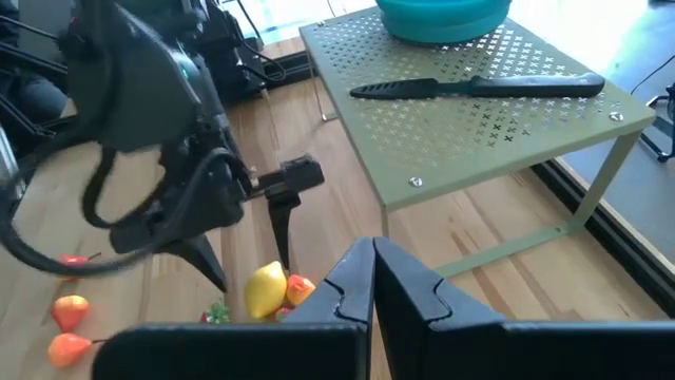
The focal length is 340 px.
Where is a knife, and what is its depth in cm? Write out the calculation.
Location: (538, 86)
Edge pixels: (355, 88), (603, 85)
Size in the image = √((603 - 355)² + (88 - 85)²) = 248 px
Actual size ≈ 21.2 cm
Depth = focal length × actual size / size in the image = 340 × 21.2 / 248 = 29.1 cm
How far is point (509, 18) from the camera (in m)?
0.385
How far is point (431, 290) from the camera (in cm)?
6.8
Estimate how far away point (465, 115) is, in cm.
29.8
